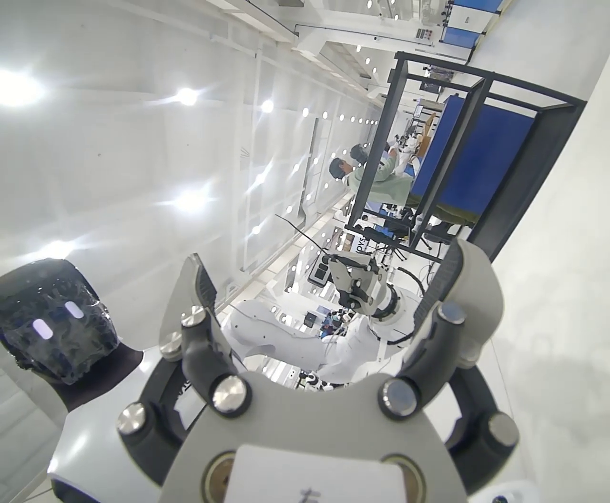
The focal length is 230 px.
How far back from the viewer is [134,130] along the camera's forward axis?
282.9cm

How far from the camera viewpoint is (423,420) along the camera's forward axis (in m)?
0.052

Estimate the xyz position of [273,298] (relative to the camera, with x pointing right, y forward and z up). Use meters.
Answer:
(-1.035, 6.133, -1.641)

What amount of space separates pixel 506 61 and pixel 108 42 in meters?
4.762

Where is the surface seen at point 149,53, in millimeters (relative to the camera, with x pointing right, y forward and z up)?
(-2086, 2633, 2346)

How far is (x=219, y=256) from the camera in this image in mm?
4953

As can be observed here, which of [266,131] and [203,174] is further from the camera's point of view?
[266,131]

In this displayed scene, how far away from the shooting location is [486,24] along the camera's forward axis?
12.068 feet

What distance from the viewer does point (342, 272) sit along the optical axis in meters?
0.322

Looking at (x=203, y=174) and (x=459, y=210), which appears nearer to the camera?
(x=459, y=210)

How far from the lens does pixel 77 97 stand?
88.08 inches

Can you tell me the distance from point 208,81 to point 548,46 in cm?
409.7

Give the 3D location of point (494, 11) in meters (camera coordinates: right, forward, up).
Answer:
(3.031, 3.387, 3.784)

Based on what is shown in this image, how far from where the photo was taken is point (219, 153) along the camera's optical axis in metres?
4.035

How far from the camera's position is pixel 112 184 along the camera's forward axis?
2848mm

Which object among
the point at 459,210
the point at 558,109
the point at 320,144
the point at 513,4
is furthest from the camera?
the point at 320,144

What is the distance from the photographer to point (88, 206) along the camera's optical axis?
269.8cm

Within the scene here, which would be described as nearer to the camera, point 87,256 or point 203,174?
point 87,256

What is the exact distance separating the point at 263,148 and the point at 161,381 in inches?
207.69

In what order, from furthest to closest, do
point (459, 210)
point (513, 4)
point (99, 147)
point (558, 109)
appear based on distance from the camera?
1. point (513, 4)
2. point (99, 147)
3. point (459, 210)
4. point (558, 109)

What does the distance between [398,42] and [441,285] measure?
6.367 meters

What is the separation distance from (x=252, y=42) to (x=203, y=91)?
1.281m

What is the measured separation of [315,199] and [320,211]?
483 millimetres
